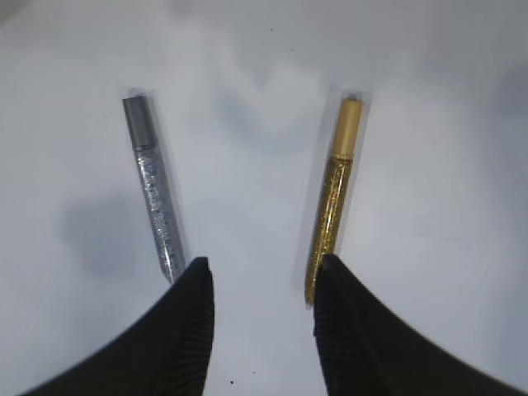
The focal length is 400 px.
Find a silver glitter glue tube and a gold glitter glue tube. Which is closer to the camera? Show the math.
Silver glitter glue tube: at (154, 186), depth ≈ 25.8 cm
Gold glitter glue tube: at (338, 169), depth ≈ 22.8 cm
Depths: 22.8 < 25.8
Answer: gold glitter glue tube
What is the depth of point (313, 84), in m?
0.230
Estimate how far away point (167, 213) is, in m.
0.266
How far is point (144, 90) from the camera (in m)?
0.255
